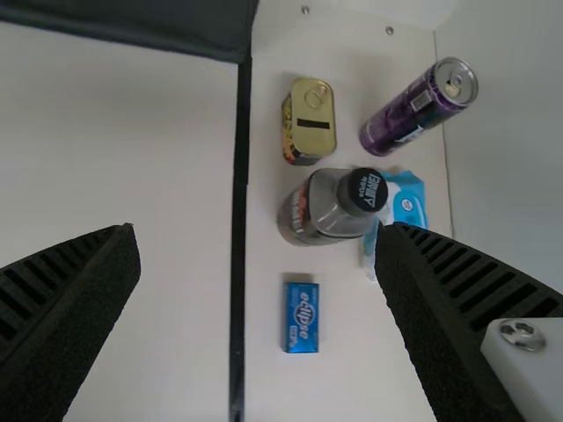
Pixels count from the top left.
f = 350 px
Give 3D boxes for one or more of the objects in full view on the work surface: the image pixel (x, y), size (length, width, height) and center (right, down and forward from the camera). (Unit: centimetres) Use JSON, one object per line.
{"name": "clear plastic bottle", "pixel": [332, 206], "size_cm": [6.6, 5.0, 17.2], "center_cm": [3.8, 0.3, 35.8]}
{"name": "purple drink can", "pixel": [449, 86], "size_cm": [5.4, 5.3, 16.0], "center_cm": [15.8, -11.7, 42.9]}

